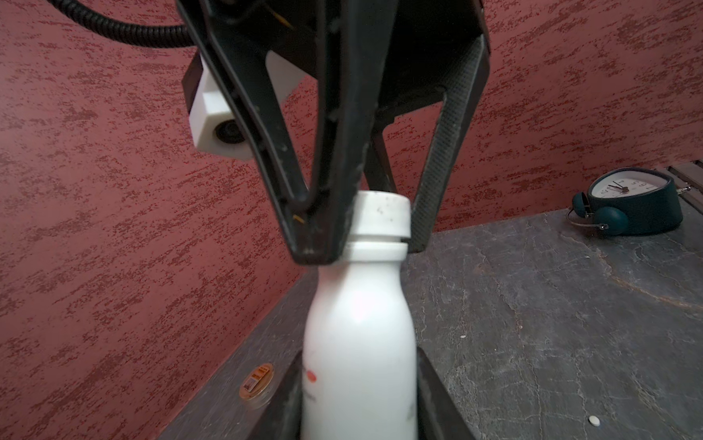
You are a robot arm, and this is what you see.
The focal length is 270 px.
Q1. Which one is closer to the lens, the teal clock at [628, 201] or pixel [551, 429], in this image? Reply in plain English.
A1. Comparing the teal clock at [628, 201] and pixel [551, 429], the smaller distance from the camera belongs to pixel [551, 429].

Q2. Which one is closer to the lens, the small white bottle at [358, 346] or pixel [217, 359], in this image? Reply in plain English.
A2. Comparing the small white bottle at [358, 346] and pixel [217, 359], the smaller distance from the camera belongs to the small white bottle at [358, 346].

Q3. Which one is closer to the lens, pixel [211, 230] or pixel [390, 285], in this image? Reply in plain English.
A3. Comparing pixel [211, 230] and pixel [390, 285], the smaller distance from the camera belongs to pixel [390, 285].

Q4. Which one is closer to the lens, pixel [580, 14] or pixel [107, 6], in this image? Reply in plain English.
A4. Comparing pixel [580, 14] and pixel [107, 6], the smaller distance from the camera belongs to pixel [580, 14].

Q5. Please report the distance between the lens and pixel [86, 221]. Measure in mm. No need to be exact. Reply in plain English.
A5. Pixel [86, 221] lies at roughly 422 millimeters from the camera.

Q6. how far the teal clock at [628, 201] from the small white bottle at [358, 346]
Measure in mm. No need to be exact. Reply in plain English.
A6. The Euclidean distance from the teal clock at [628, 201] to the small white bottle at [358, 346] measures 433 millimeters.

